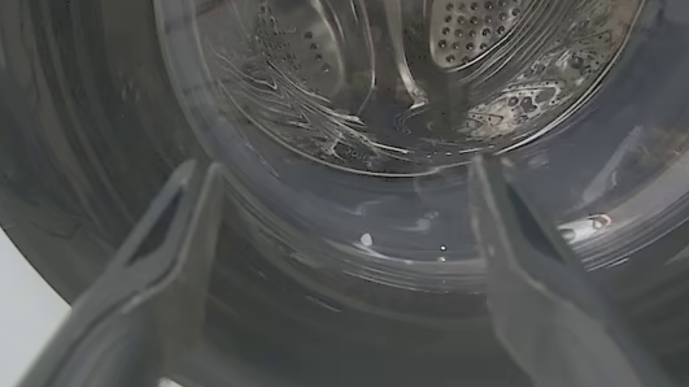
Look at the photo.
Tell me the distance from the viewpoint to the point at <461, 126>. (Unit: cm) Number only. 40.3
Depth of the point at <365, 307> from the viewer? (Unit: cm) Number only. 38.0
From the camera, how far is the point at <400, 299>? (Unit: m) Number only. 0.382
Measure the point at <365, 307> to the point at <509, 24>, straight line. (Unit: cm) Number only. 18.9
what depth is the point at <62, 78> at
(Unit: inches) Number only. 11.5
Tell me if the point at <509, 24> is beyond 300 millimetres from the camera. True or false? True
